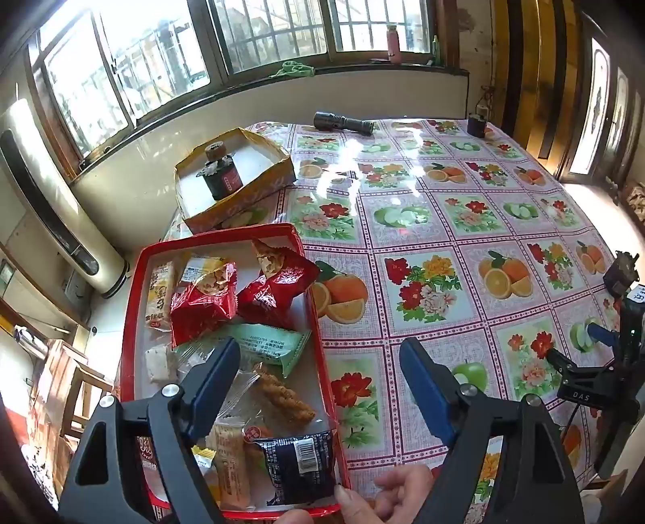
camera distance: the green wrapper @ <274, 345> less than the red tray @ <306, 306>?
yes
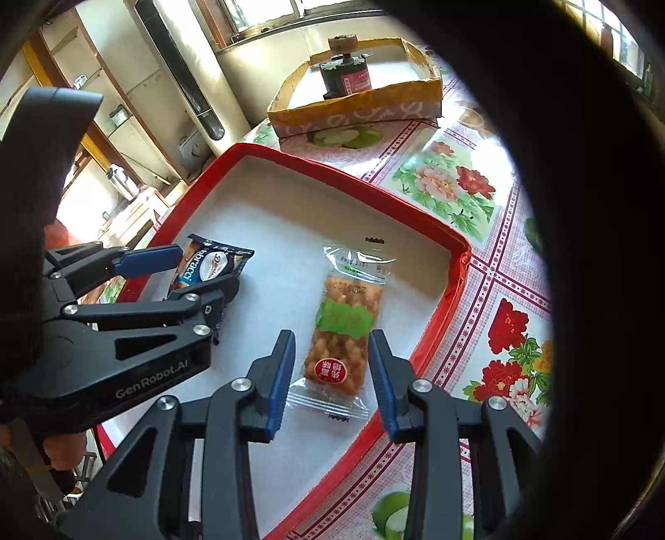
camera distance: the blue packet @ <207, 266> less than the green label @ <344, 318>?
no
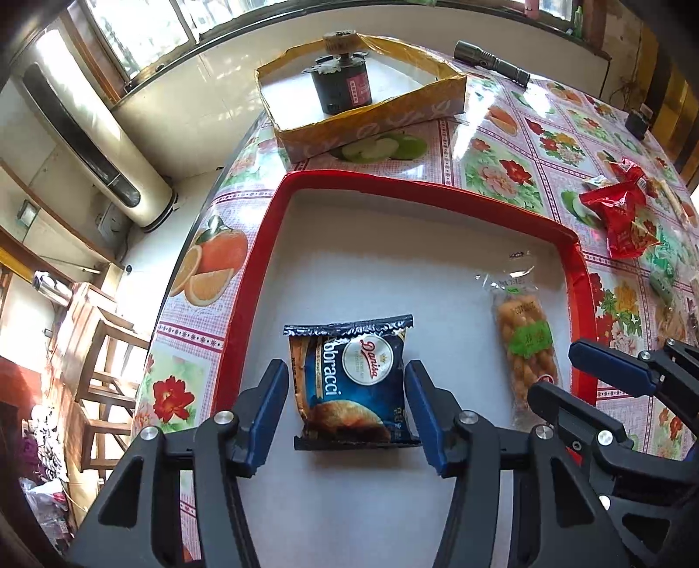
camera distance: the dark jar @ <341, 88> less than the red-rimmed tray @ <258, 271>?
no
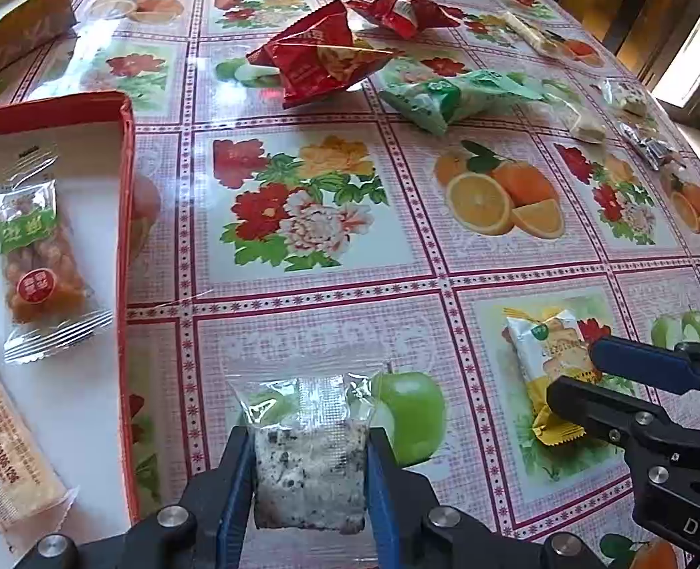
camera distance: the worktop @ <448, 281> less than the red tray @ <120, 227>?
no
